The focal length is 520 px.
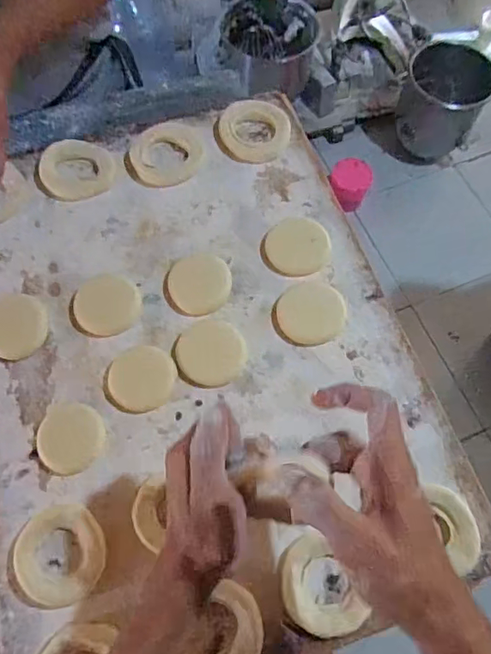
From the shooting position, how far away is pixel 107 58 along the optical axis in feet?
2.32

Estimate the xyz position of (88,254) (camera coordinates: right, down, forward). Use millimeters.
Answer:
(-166, -77, 557)

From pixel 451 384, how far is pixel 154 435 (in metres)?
1.19

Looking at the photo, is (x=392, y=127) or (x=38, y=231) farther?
(x=392, y=127)

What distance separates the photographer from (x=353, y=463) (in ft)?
1.04

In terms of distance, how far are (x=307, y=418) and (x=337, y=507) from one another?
0.21 meters

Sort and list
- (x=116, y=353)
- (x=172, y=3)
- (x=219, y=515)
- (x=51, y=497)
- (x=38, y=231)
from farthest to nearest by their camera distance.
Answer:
(x=172, y=3) → (x=38, y=231) → (x=116, y=353) → (x=51, y=497) → (x=219, y=515)

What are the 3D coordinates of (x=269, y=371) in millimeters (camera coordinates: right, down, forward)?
(23, 42, 503)

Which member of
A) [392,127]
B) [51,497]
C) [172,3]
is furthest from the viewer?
[392,127]

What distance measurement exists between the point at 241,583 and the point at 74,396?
223 mm

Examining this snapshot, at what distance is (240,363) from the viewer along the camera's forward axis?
50.5 cm

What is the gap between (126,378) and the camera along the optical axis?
497mm

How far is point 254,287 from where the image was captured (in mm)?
539

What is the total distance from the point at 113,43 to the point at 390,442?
670 mm

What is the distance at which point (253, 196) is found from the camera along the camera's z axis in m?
0.59

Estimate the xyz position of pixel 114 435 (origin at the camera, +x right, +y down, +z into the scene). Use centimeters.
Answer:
(-11.8, 9.8, 47.2)

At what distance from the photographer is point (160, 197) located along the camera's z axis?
0.58 meters

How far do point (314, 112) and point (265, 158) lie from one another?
131.7 centimetres

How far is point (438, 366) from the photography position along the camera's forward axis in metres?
1.48

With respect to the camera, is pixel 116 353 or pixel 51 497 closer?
pixel 51 497

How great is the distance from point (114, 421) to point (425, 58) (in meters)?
1.70

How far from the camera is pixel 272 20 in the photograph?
5.435 feet

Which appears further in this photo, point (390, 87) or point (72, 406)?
point (390, 87)
